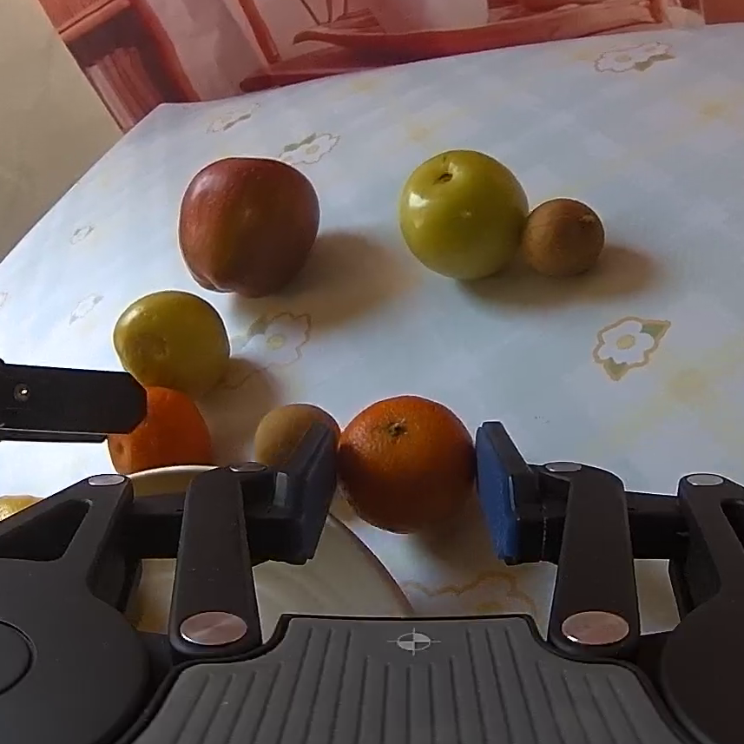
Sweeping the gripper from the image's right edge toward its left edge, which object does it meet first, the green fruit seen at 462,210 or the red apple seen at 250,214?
the green fruit
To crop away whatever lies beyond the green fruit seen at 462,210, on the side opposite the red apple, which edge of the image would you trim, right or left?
right
